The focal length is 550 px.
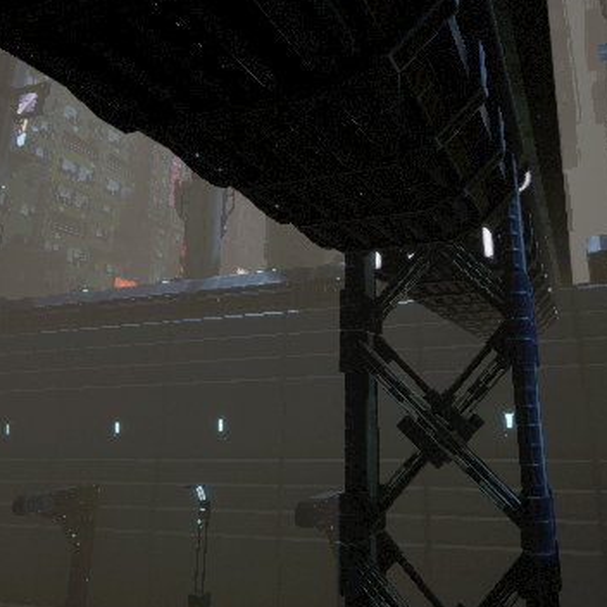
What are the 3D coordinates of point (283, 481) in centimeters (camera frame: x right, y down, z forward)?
(-54, 698, 2350)

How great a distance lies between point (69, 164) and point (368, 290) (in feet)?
199

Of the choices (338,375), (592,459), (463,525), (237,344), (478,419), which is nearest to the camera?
(478,419)

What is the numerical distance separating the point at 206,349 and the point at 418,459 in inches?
726

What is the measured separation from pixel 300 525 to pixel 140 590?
10514mm

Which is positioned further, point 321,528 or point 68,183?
point 68,183

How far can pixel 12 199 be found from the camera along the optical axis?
56.5 m

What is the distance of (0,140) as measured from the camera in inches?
1682

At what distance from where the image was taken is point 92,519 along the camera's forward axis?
2704cm

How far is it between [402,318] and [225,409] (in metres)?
8.86

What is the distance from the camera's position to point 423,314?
21718 mm

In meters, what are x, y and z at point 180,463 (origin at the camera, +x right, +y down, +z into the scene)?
(-4.94, 6.62, 25.81)

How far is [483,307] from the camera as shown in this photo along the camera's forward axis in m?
13.7

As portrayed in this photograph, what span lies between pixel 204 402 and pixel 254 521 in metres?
5.43

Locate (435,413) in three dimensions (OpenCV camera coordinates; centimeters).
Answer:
(196, 157, 805)

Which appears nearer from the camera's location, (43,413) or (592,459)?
(592,459)

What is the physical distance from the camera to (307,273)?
25.7 meters

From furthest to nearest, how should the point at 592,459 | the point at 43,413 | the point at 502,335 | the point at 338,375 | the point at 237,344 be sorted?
the point at 43,413
the point at 237,344
the point at 338,375
the point at 592,459
the point at 502,335

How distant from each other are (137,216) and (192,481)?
5069 centimetres

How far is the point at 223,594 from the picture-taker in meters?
24.1

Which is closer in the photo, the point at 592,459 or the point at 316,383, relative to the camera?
the point at 592,459

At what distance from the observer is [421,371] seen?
71.2 ft

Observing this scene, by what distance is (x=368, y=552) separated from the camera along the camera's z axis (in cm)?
844
